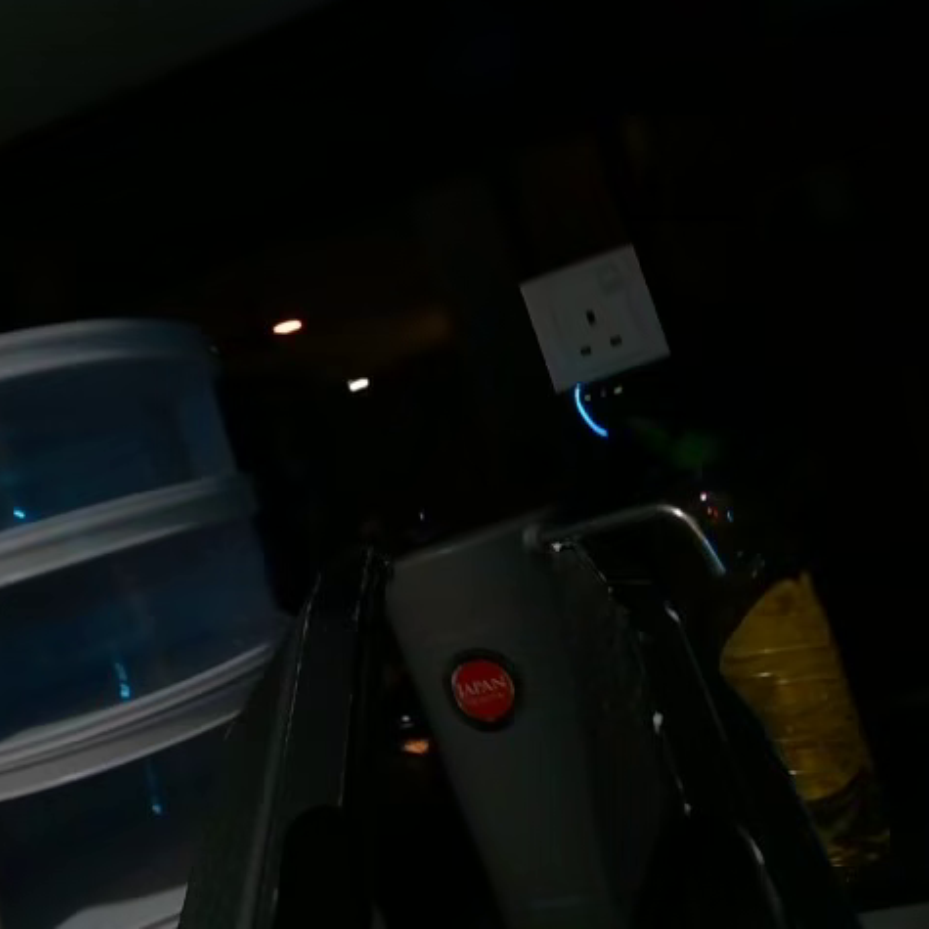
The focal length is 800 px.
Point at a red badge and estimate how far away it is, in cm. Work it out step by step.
Pixel: (482, 685)
Endpoints: (458, 664), (509, 715)
Size in the image = √((509 - 458)² + (715 - 664)²) = 72 px
Physical size ≈ 3.9 cm
Depth = focal length × physical size / size in the image = 800 × 3.9 / 72 = 43.3 cm
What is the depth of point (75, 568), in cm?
40.2
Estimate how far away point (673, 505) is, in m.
0.374
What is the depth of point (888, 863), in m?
0.450
